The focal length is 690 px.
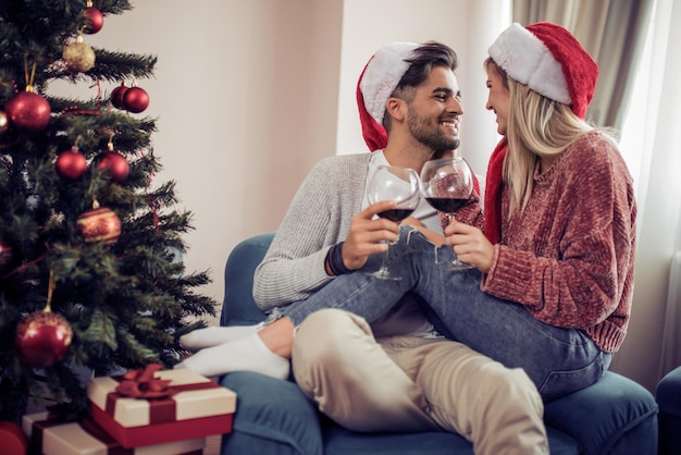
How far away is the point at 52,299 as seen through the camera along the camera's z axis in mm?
1623

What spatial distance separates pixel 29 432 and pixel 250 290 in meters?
0.79

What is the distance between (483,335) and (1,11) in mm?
1324

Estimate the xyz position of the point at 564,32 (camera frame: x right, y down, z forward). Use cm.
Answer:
(58, -51, 180)

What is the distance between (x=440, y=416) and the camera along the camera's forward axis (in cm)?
143

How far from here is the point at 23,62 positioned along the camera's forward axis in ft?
5.16

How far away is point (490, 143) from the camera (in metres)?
3.25

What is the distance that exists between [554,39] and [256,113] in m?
2.05

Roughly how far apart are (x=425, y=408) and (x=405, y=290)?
0.98ft

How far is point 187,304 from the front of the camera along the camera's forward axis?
2.00 meters

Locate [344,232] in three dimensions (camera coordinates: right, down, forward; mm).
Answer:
(11, 14, 2016)

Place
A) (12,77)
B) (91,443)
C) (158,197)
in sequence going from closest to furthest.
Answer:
(91,443) < (12,77) < (158,197)

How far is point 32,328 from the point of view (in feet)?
4.49

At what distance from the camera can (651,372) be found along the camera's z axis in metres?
2.54

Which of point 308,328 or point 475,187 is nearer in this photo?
point 308,328

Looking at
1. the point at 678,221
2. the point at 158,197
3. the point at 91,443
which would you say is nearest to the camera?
the point at 91,443

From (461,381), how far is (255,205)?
233cm

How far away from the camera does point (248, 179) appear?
11.6 ft

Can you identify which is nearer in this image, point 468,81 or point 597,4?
point 597,4

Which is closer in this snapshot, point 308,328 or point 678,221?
point 308,328

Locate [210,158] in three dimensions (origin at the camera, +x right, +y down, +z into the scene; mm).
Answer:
(-644, -342, 3432)

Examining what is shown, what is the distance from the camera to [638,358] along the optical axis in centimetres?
255

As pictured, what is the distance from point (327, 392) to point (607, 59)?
6.48 feet
